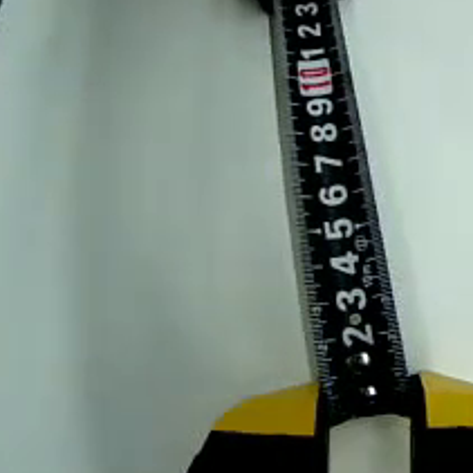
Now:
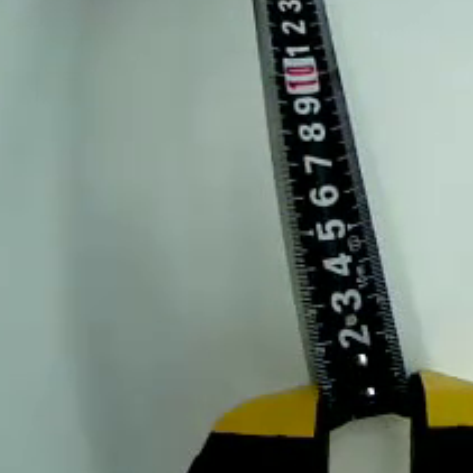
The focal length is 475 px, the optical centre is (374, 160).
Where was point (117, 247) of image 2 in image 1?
[135, 345]
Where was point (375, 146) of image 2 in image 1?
[410, 258]
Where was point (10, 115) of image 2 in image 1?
[15, 184]
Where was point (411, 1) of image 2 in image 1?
[450, 89]
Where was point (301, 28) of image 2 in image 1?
[332, 123]
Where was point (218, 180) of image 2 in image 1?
[242, 285]
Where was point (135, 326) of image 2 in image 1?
[157, 425]
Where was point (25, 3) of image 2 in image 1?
[30, 55]
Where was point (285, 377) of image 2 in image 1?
out of view
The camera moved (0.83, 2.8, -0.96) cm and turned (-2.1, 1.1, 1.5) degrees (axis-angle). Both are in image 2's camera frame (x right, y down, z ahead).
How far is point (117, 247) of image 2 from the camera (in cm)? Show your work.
In image 1: (135, 345)
Lens distortion: too large to triangulate
Estimated depth ~ 14.3 cm
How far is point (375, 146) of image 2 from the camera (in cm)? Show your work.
In image 1: (410, 258)
Lens distortion: small
With the camera's turn undone = (410, 258) rotated by (2.1, -1.1, -1.5) degrees = (403, 239)
Disparity in y = 239 - 146 = 93 px
Pixels from centre = 239 - 160 = 79 px
Depth = (focal length * move down - pixels from centre * move ahead) / disparity = (475 * 2.8 - 79 * (-0.96)) / 93 = (1330 - (-75.84)) / 93 = 1405.84 / 93 = 15.1 cm
